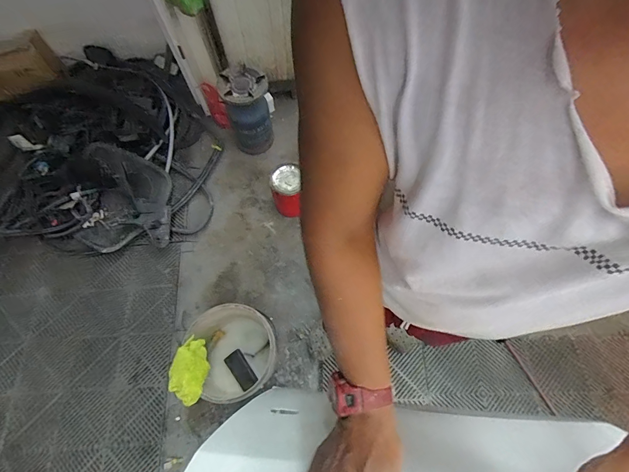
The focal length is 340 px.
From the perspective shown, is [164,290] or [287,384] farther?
[164,290]

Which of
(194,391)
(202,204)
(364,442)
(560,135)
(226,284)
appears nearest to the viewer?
(560,135)

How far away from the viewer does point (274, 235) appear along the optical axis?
1.56 metres

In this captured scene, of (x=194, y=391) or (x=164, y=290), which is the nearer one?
(x=194, y=391)

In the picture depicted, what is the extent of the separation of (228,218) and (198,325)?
0.62m

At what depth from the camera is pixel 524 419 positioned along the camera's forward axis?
0.55m

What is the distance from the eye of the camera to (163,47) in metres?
2.03

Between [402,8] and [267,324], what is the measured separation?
3.640 ft

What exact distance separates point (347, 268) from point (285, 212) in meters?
1.21

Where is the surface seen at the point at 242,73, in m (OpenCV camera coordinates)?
(-0.321, -0.726, 1.520)

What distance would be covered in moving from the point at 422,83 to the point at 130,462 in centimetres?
154.7

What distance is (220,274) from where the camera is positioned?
149.1 centimetres

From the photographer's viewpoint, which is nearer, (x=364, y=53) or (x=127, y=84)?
(x=364, y=53)

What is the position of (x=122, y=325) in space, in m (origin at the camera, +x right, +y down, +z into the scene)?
(-0.808, 0.377, 1.430)

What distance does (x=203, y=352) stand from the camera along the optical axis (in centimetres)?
112.7

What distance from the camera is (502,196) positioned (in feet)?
0.73

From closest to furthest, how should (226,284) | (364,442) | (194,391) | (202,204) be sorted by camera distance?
(364,442) → (194,391) → (226,284) → (202,204)

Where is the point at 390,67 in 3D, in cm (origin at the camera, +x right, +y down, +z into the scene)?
(4.3, -9.5, 19.2)

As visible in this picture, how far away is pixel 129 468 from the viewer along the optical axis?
1214mm

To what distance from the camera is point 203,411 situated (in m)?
1.27

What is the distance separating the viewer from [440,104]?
0.20 m

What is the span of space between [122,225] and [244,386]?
36.29 inches

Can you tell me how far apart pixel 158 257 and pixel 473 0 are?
156.8cm
